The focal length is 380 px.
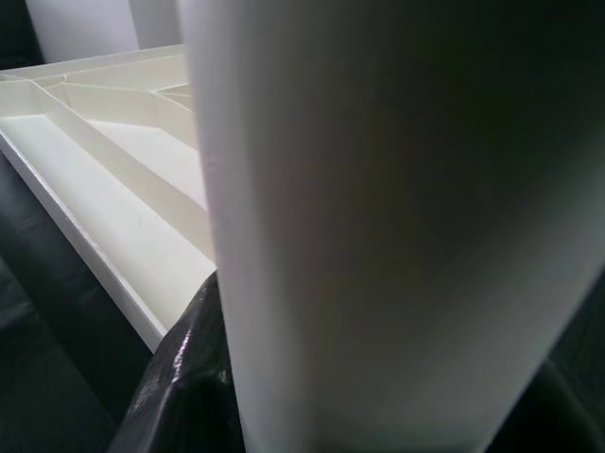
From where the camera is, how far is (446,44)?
0.041 m

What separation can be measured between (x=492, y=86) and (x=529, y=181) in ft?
0.044

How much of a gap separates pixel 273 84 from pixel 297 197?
0.014 m

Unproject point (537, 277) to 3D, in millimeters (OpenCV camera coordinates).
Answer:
(34, 8, 55)

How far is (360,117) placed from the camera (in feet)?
0.143

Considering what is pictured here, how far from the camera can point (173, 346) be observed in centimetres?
6.3

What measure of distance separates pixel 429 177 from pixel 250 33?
0.028 meters

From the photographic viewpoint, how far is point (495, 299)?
0.177ft

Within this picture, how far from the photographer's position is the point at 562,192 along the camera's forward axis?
0.159 feet

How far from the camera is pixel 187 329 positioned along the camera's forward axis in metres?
0.065

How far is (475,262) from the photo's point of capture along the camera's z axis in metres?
0.050

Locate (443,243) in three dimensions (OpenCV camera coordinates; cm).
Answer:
(1.8, 0.3, 4.9)

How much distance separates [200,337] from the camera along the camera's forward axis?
0.063 meters

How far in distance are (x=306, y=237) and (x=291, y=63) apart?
22 millimetres

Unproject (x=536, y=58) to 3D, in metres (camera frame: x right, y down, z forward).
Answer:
(0.025, -0.018, 0.041)

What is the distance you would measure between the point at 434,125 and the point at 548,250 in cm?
2.7

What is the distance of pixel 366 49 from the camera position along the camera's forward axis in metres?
0.042

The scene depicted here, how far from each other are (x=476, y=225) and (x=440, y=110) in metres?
0.016
